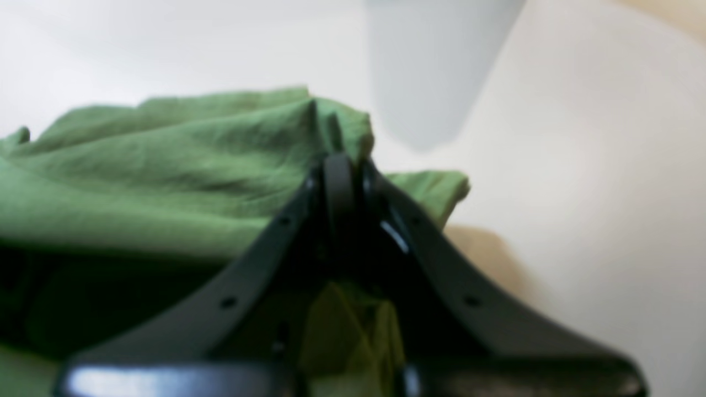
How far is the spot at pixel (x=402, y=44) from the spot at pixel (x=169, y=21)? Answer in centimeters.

About 19.6 centimeters, straight-line.

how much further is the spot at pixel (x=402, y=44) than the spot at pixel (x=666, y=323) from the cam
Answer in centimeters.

Roughly 6.9 centimeters farther from the camera.

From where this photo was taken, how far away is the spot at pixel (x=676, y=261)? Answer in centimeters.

About 21.7 centimeters.

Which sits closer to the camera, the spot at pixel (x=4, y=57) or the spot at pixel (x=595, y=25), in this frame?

The spot at pixel (x=4, y=57) is the nearer one.

